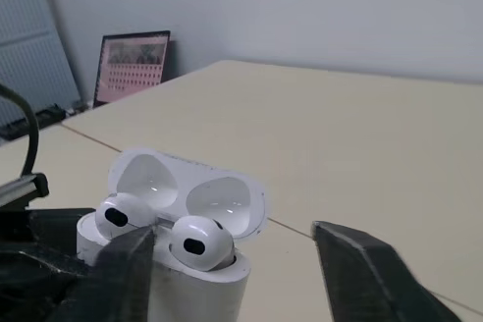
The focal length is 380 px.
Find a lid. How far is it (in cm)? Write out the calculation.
Position in the image: (179, 187)
Endpoints: (110, 167), (266, 215)
Size in pixels = √((266 - 110)² + (215 - 167)²) = 163 px
True size ≈ 5.1 cm
Depth = focal length · true size / size in pixels = 380 · 5.1 / 163 = 11.9 cm
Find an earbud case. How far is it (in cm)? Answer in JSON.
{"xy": [194, 304], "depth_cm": 10.3}
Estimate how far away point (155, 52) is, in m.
0.99
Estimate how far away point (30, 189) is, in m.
0.18
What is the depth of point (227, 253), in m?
0.10
